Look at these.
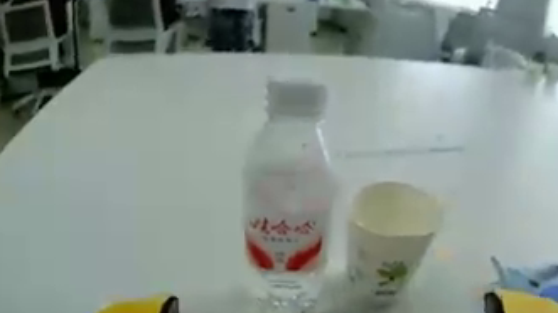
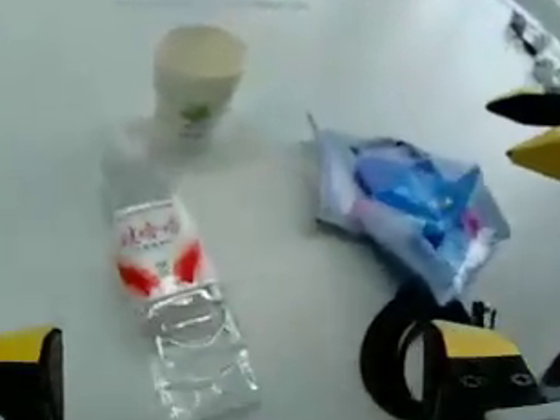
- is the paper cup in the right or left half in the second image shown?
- left
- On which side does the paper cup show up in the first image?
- right
